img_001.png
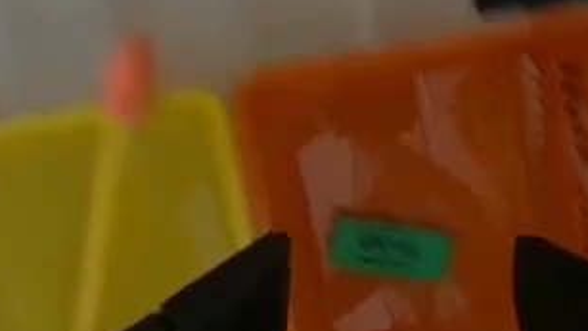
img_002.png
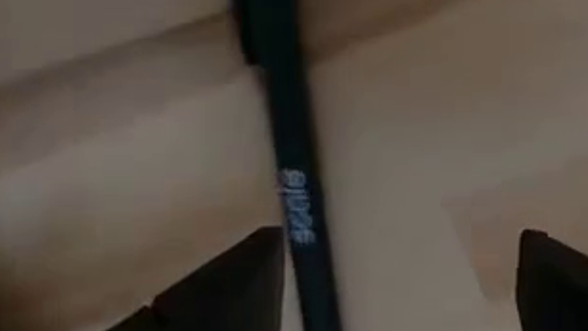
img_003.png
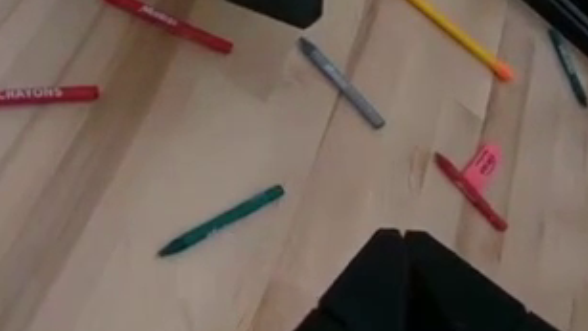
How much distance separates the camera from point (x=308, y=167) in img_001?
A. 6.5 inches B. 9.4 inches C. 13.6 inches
B
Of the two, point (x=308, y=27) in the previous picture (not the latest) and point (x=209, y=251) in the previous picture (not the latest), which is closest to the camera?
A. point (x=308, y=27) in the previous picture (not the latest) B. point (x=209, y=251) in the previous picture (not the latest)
A
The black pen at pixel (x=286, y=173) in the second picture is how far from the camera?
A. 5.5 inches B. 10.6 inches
A
